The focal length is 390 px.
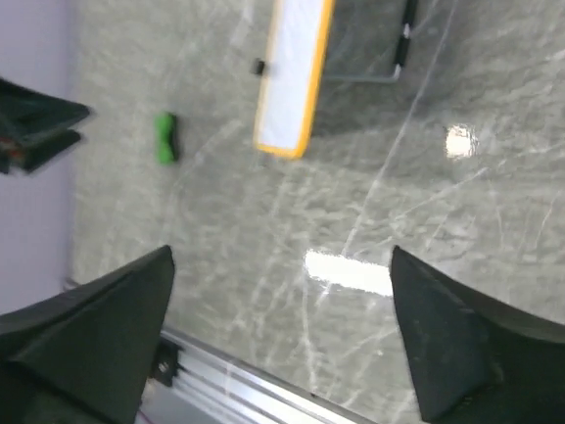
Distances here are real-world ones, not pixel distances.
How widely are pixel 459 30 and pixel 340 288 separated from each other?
0.892 ft

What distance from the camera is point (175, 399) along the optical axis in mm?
605

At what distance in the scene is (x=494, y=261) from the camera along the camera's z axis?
12.62 inches

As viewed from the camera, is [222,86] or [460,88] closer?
[460,88]

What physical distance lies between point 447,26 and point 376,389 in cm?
35.6

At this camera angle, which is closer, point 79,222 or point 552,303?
point 552,303

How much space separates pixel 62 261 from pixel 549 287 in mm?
861

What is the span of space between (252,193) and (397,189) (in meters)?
0.189

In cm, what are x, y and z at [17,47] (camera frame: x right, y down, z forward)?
(-49.1, -30.5, 71.7)

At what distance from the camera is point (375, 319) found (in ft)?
1.282

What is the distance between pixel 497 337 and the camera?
6.9cm

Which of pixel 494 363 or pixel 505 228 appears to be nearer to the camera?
pixel 494 363

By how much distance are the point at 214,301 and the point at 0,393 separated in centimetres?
48.6

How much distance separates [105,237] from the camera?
0.718m

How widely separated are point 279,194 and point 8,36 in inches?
24.70

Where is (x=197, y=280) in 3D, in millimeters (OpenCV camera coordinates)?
(-123, 99, 561)

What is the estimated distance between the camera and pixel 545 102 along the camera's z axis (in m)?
0.292

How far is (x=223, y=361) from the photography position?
53.2cm

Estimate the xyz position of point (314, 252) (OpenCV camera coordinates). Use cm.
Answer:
(3.6, 4.5, 43.2)

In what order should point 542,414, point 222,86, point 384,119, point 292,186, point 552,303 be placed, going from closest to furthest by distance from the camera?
point 542,414, point 552,303, point 384,119, point 292,186, point 222,86

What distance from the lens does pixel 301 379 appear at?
45.3 cm

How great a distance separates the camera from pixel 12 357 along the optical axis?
6.8cm

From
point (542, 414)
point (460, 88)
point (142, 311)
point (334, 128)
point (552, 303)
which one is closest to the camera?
point (542, 414)
